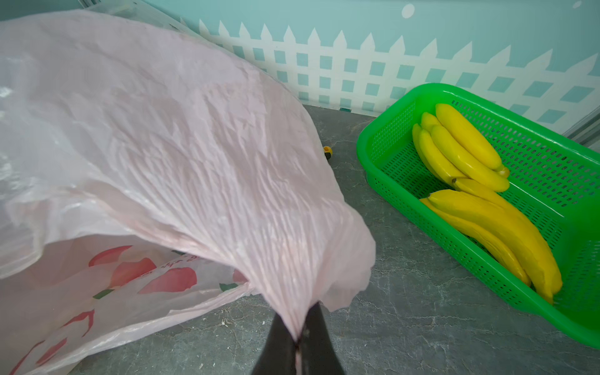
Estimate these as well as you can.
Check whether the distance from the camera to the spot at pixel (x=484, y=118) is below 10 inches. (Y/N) N.
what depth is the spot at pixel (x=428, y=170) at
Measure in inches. 16.3
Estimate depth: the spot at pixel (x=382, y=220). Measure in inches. 15.5
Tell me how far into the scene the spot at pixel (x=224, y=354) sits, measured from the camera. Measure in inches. 12.1
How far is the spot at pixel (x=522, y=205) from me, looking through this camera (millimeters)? 382
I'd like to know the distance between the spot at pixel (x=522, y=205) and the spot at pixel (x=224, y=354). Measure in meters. 0.560
